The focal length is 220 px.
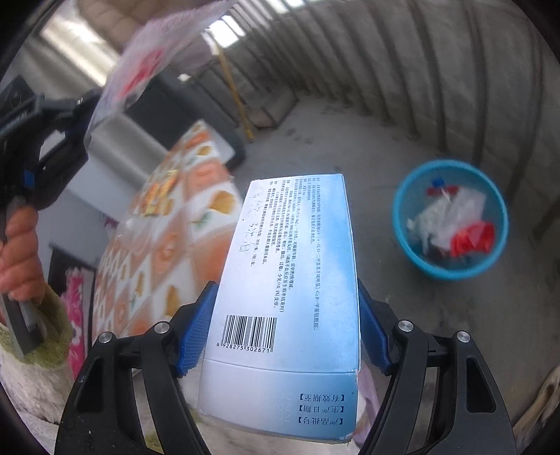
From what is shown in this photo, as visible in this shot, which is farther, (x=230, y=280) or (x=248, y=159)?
(x=248, y=159)

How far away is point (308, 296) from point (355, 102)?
1040mm

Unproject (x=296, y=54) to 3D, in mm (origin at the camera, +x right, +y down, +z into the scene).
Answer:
(55, -1001, 918)

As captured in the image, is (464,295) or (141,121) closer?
(464,295)

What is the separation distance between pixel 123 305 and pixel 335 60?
1.123 m

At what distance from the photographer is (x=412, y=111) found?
23.57 inches

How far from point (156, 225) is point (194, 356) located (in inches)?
12.79

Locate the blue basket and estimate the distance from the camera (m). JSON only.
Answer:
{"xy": [450, 217], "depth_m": 0.356}

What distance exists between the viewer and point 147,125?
823 mm

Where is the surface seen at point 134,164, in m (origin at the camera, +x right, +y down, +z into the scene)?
(-0.758, -0.334, 0.843)

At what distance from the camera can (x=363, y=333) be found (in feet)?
0.293

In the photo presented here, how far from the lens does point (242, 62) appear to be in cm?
123.5

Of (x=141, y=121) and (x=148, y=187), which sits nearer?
(x=148, y=187)

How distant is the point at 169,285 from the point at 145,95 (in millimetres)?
1041

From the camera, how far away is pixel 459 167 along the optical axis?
1.099 feet

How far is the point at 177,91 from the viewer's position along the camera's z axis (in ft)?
2.635

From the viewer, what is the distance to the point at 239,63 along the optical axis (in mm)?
1227

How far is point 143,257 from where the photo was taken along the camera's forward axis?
1.007 ft
